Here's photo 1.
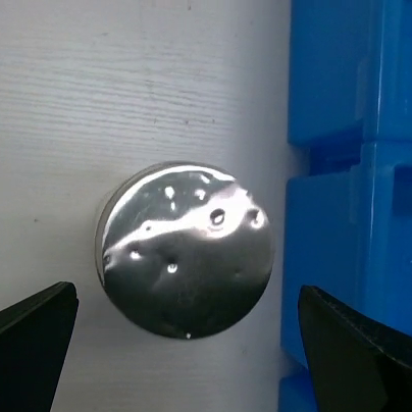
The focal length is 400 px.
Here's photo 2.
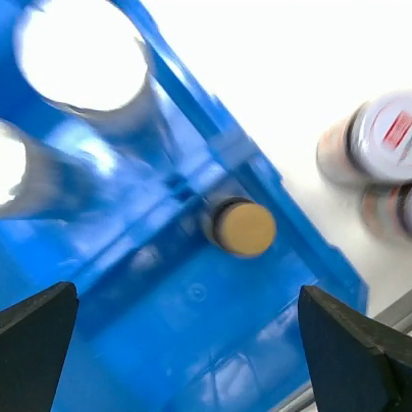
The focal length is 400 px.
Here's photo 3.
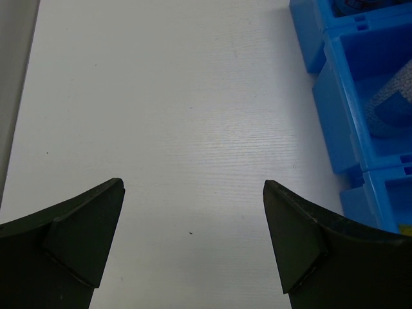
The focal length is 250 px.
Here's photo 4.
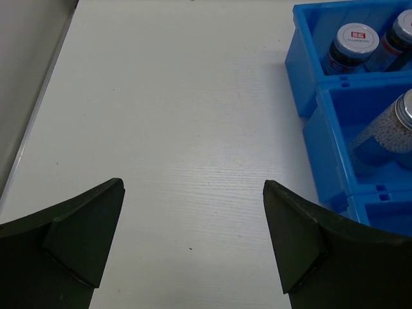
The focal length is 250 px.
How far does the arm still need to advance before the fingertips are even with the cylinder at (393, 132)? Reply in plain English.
12.9 cm along the approach axis.
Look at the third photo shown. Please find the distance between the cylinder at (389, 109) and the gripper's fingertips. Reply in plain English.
It's 26.6 cm.
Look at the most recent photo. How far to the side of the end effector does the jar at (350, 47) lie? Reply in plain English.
About 22.7 cm right, I think.
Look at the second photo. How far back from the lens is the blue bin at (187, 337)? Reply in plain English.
38.4 cm or so.
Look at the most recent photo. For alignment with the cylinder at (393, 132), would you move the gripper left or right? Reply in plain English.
It's right for the cylinder at (393, 132).
